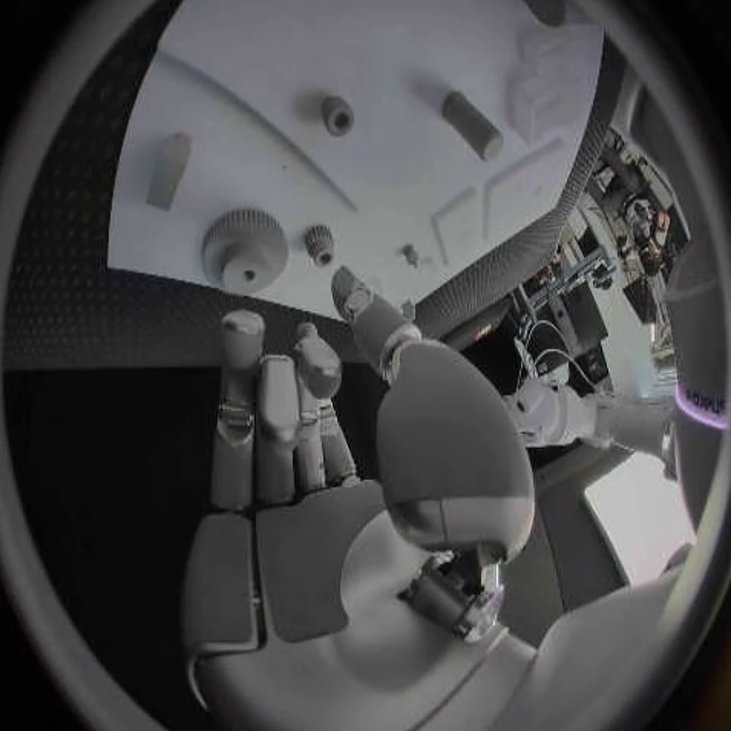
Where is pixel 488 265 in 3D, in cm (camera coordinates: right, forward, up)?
(24.2, 35.0, 15.6)

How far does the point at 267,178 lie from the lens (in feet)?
0.304

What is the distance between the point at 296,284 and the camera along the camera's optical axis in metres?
0.187

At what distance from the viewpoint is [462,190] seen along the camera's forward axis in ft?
0.508

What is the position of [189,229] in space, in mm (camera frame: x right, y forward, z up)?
(-108, 88, 67)

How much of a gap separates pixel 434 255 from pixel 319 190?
17.4 centimetres

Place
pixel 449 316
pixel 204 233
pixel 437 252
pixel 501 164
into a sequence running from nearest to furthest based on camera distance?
pixel 204 233, pixel 501 164, pixel 437 252, pixel 449 316

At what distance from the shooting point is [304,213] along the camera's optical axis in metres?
0.126

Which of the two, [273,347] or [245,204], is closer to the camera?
[245,204]

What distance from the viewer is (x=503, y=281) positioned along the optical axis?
0.485m

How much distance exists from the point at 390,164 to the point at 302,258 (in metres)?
0.092

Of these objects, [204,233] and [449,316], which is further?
[449,316]

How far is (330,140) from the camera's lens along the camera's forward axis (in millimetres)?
83

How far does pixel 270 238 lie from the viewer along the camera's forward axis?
0.115m

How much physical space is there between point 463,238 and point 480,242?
0.165 feet

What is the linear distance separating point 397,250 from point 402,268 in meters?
0.040

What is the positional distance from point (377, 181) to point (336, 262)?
0.252 ft

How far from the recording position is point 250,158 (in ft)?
0.256

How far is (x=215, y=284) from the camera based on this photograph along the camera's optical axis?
0.136m

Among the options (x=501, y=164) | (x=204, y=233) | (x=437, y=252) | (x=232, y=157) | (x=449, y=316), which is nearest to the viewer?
(x=232, y=157)

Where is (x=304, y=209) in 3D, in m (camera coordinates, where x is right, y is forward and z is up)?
(-0.041, 0.123, 0.086)

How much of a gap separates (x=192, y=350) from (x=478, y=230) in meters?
0.368
